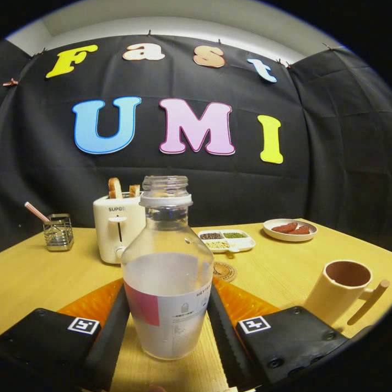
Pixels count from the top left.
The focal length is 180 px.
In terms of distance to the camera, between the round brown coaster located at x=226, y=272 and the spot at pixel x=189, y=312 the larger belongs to the round brown coaster located at x=226, y=272.
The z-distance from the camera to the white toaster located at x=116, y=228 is 32.9 centimeters.
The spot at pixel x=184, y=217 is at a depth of 10.9 centimeters.
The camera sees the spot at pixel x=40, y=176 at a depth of 52.5 centimeters.
